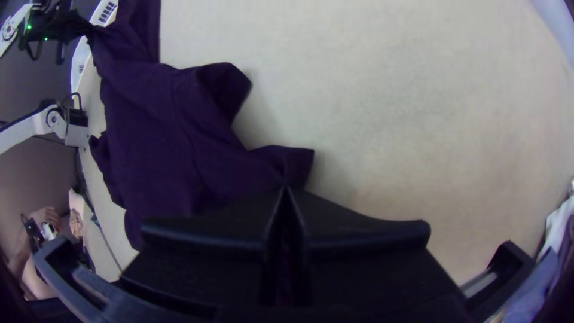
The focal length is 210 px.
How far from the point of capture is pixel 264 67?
0.528 feet

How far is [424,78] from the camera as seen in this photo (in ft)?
0.401

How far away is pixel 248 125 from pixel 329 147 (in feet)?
0.212

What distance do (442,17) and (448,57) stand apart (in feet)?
0.143

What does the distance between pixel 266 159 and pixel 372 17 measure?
14.1 cm

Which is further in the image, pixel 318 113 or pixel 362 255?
pixel 318 113

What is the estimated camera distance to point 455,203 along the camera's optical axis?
4.16 inches

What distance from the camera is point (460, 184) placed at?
0.349 ft

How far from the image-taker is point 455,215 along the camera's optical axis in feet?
0.342

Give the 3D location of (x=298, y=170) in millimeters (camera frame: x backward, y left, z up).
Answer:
(-122, -6, -20)

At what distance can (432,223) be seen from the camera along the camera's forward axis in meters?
0.110

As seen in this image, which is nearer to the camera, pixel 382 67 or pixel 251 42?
pixel 382 67

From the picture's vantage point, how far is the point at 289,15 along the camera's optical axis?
160 millimetres

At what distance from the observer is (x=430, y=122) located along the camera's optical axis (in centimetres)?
11.9

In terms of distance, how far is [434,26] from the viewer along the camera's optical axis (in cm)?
12.1

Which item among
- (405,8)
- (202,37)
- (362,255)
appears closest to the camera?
(362,255)

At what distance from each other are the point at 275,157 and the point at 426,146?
0.104m

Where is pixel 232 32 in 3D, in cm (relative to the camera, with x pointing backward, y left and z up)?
(-17.6, 5.3, 10.2)

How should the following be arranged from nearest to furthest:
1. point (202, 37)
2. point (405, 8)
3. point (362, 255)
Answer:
point (362, 255) → point (405, 8) → point (202, 37)

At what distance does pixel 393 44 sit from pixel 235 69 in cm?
12.4

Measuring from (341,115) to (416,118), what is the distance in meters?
0.055

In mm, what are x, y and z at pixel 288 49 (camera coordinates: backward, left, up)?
(-156, -1, 71)
